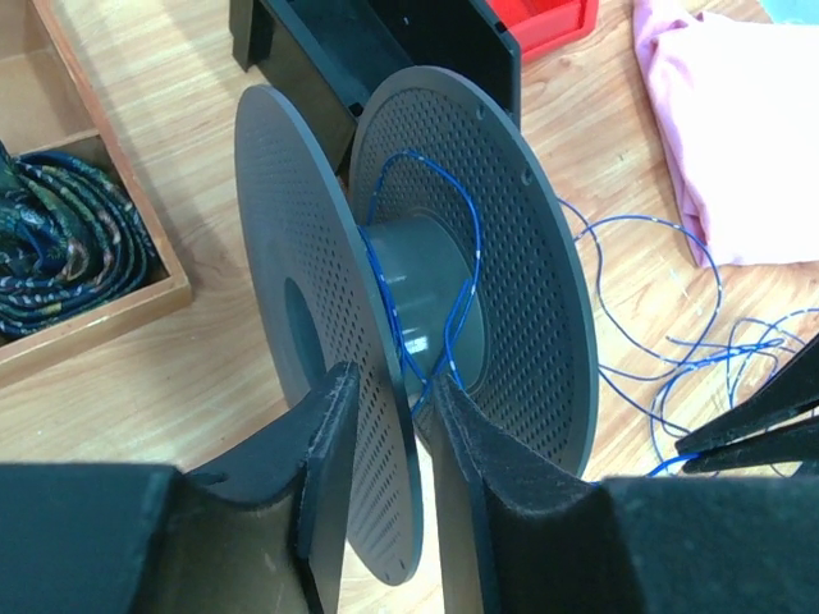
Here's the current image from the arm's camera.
Left or right: in which direction does the green patterned cloth @ <26, 223> need to move to be horizontally centred, with the camera kept still?
=> right
Moving the green patterned cloth @ <26, 223> horizontally to reach the spool @ <524, 346>: right or left?
=> right
Hey, in this wrist-cam shot, is the spool @ <524, 346> down or up from the green patterned cloth @ <26, 223>?
=> down
Would going 1.5 cm forward leave the gripper's fingertips short of the spool @ <524, 346>? (yes/no)
=> Yes
